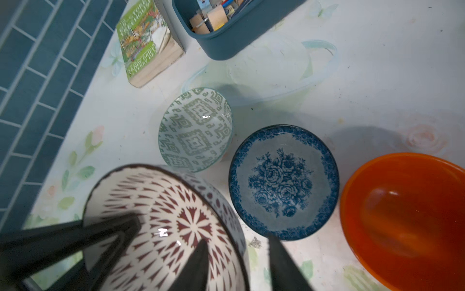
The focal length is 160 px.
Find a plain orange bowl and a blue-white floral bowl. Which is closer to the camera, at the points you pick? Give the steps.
Plain orange bowl: pixel (402, 198), depth: about 17.4 cm
Blue-white floral bowl: pixel (283, 170), depth: about 22.2 cm
Comparison: 17.4 < 22.2
Answer: plain orange bowl
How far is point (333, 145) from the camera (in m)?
0.22
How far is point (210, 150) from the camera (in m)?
0.27
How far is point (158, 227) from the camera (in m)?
0.14
